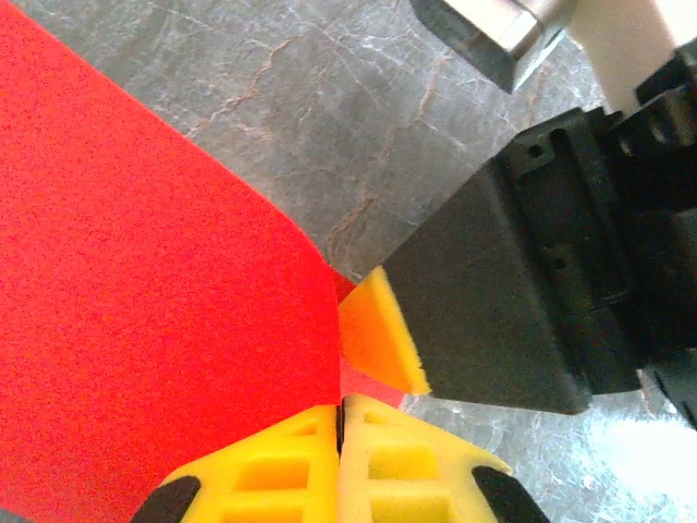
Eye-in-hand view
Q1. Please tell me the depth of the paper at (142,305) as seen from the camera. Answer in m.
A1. I'd estimate 0.116m.

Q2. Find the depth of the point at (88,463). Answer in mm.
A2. It's about 105mm away.

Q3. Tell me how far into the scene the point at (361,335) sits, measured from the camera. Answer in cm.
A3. About 11.9cm.

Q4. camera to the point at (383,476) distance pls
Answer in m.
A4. The depth is 0.069m.

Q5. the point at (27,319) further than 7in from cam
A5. no

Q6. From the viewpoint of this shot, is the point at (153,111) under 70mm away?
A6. no

